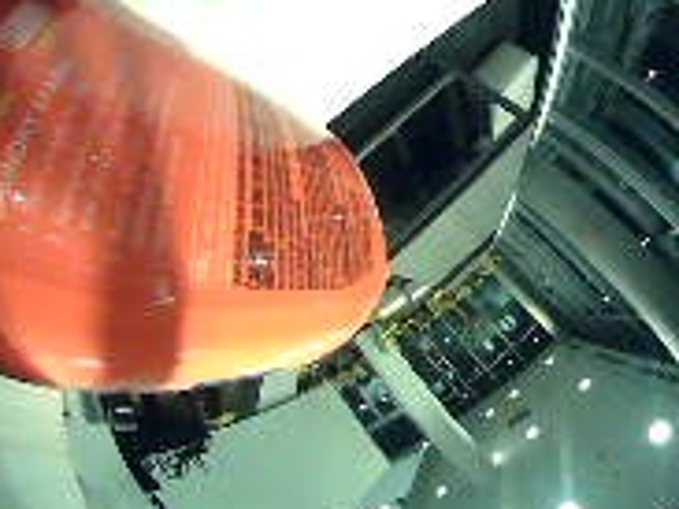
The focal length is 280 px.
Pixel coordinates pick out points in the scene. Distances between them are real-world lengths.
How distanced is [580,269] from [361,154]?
11.539 ft

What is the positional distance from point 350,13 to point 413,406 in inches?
171.98

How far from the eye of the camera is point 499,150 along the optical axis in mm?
998

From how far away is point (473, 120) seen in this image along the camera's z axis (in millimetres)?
1607

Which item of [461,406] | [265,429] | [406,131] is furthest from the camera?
[461,406]

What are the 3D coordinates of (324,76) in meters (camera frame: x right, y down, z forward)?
(-0.024, -0.236, 0.321)

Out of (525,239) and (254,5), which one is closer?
(254,5)

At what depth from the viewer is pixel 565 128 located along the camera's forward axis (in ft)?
7.211

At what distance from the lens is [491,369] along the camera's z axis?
4.404 m

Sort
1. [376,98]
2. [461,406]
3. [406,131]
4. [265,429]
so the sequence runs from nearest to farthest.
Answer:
[376,98] → [406,131] → [265,429] → [461,406]

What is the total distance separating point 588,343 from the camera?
3109mm

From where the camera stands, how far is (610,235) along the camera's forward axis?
2.524 m

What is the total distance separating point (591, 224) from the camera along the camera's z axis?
2.671 meters

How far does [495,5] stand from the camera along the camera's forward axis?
1.044 metres

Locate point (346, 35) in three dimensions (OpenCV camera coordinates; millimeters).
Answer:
(5, -277, 284)

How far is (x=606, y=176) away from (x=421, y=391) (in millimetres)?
3602

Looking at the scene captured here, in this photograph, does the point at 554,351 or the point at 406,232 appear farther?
the point at 554,351

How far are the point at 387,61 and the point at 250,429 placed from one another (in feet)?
13.121

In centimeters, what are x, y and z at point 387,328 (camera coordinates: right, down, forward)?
(73.1, 117.3, 433.7)

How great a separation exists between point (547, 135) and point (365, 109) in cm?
276.6

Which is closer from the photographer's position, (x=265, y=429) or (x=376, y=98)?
(x=376, y=98)

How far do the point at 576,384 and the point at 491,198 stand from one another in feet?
12.489

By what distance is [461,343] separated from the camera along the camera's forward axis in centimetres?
470.4
